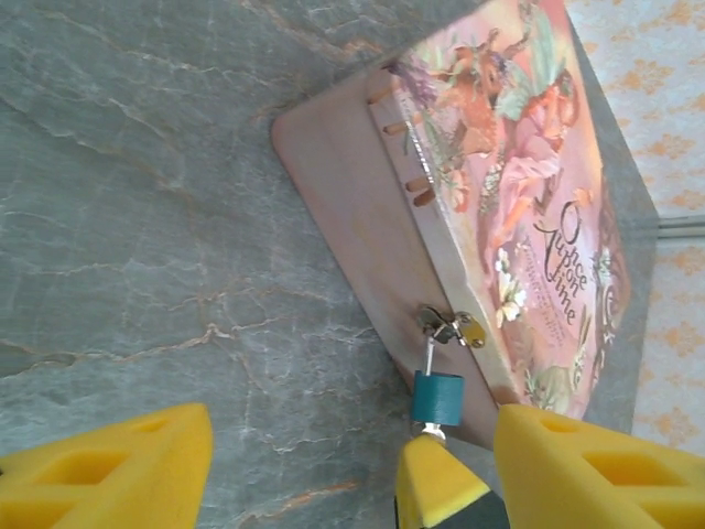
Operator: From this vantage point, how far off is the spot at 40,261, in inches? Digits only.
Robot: 6.1
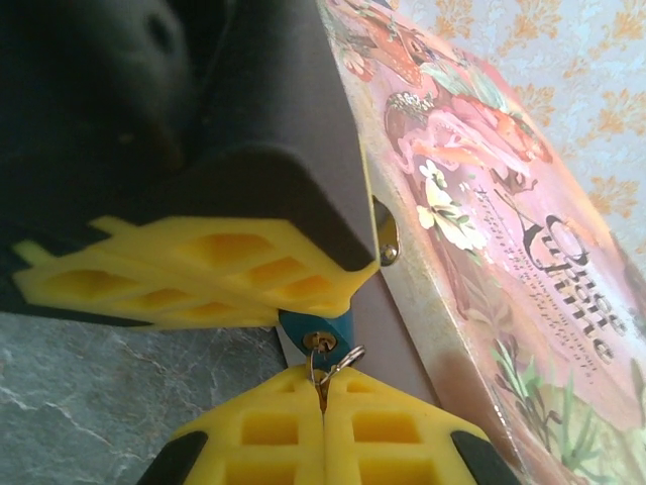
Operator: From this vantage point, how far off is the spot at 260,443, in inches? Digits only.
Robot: 2.9
